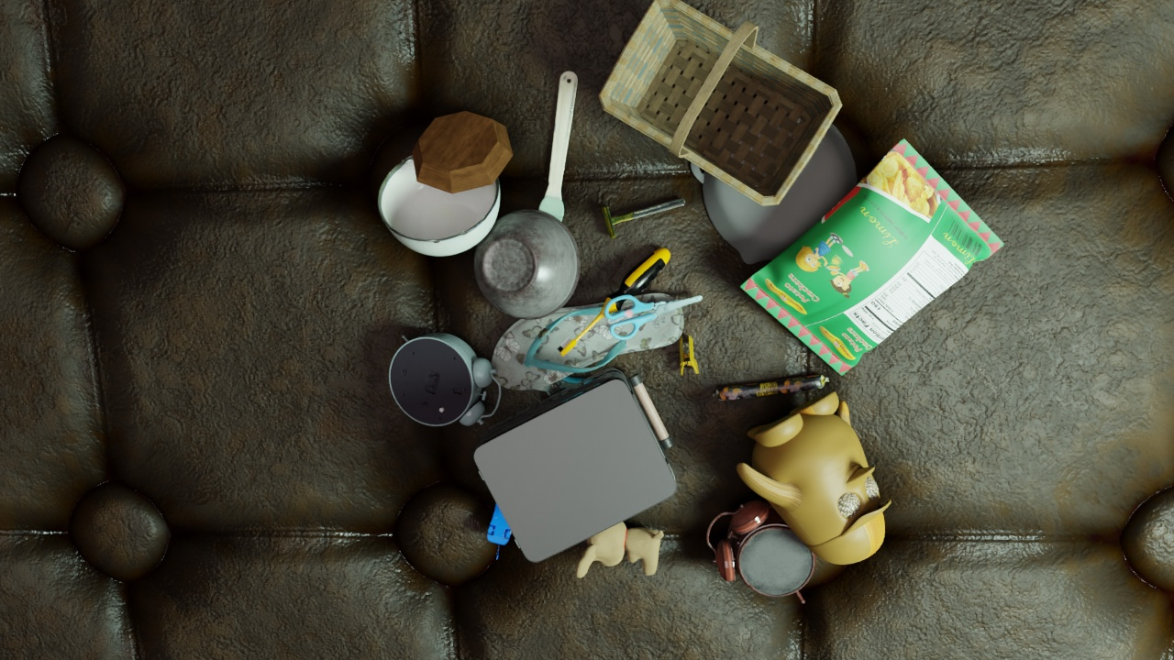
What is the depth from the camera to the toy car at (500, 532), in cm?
119.6
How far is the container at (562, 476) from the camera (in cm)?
107.3
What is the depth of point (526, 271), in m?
1.04
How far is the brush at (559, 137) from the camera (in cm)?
109.2
